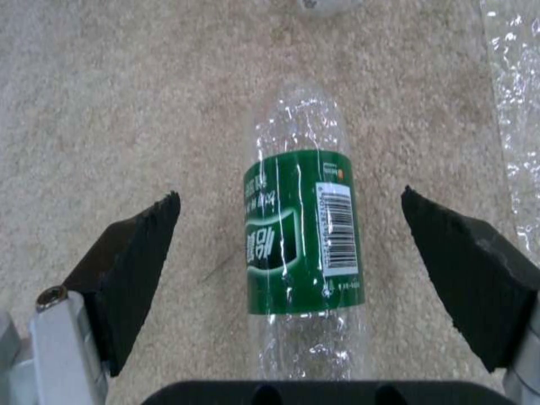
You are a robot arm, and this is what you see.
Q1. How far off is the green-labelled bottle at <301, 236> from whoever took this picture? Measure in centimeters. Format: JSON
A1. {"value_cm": 11.9}

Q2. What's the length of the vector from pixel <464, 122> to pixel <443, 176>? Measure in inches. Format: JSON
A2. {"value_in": 1.2}

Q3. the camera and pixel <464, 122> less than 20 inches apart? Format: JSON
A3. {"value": true}

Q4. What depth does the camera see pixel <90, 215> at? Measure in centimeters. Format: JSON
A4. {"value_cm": 21.2}

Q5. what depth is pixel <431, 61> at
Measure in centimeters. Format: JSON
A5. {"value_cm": 18.7}

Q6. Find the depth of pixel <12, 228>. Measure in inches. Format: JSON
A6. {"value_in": 8.8}

